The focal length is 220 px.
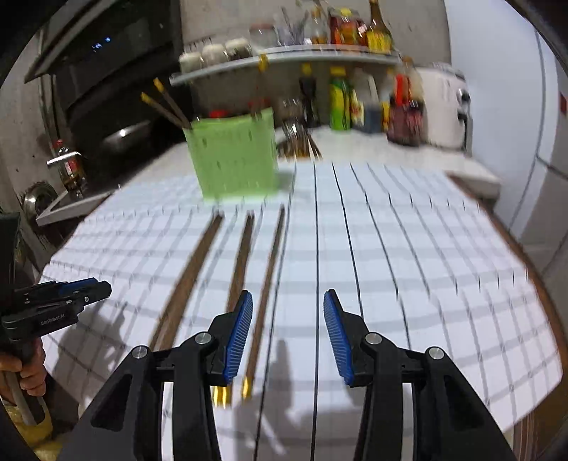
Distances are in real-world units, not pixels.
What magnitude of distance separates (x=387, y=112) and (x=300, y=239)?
25.17 inches

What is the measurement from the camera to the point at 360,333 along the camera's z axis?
0.082m

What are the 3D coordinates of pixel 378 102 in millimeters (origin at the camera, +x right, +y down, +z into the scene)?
(310, -476, 582)

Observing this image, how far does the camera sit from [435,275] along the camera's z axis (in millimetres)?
201

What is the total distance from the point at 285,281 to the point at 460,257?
22.4 centimetres

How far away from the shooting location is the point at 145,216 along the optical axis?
1.157ft

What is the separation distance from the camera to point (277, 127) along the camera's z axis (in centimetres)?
75.8

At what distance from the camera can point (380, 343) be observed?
71 millimetres

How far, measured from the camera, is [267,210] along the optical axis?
1.052ft

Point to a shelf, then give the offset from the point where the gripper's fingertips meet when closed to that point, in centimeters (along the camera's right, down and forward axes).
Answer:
(320, 57), offset (10.0, -61.2, 36.1)

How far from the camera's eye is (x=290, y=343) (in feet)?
0.556

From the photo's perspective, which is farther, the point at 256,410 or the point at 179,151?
the point at 179,151

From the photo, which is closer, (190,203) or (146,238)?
(146,238)

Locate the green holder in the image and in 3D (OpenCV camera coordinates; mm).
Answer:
(233,156), at (-83, -132, 311)

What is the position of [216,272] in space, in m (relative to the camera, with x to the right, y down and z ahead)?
(-0.080, 0.033, 0.236)

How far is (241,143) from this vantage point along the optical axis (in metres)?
0.296

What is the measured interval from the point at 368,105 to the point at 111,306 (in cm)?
83.0

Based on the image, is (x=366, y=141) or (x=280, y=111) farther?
(x=280, y=111)

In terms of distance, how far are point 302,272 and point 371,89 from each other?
0.690 m

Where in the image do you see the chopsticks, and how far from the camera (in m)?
[242, 262], 0.244 m

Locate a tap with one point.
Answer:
(61, 157)
